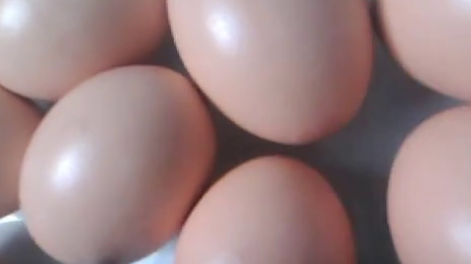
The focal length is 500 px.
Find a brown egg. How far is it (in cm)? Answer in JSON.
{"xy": [271, 28], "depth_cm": 9.8}
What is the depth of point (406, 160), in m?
0.10
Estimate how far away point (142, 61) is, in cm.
13.1
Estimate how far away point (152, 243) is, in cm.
11.5
